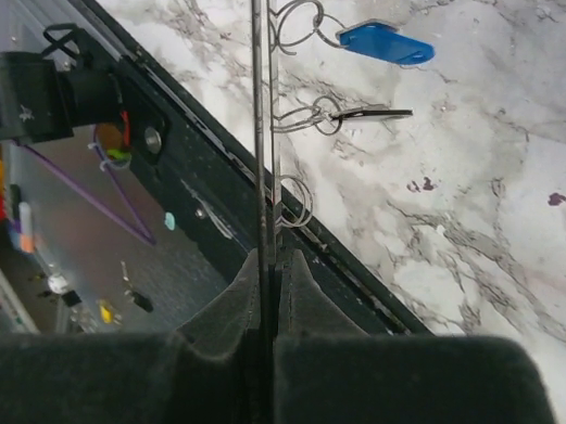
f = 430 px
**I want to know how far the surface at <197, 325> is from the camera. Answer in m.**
0.081 meters.

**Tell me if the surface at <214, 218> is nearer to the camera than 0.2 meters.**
No.

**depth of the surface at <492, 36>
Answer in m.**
0.239 meters.

